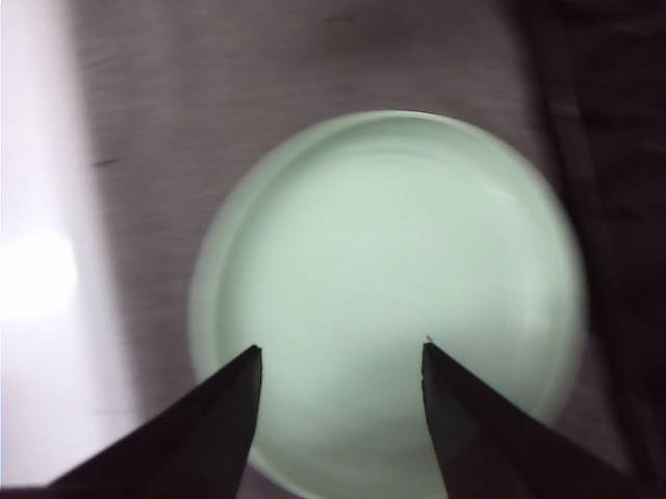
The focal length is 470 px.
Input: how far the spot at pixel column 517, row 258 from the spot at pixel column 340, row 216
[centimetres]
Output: About 10.8 cm
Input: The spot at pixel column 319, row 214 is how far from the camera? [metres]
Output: About 0.263 m
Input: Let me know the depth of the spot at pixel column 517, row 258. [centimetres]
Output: About 27.8 cm
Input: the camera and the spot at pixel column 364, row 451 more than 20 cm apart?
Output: Yes
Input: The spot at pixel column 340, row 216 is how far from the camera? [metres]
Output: About 0.266 m
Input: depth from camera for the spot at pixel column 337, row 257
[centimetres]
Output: About 26.4 cm
